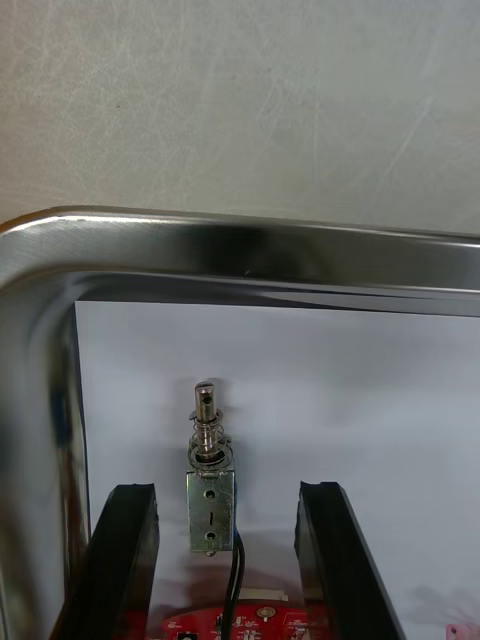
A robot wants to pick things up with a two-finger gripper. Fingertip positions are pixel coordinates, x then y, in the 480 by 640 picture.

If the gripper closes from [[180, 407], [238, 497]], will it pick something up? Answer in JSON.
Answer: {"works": false, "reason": "too_narrow"}

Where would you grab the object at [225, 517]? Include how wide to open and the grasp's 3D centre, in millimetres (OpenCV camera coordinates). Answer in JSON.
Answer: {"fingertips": [[149, 457], [271, 452]], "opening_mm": 37, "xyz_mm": [-6, 44, 118]}

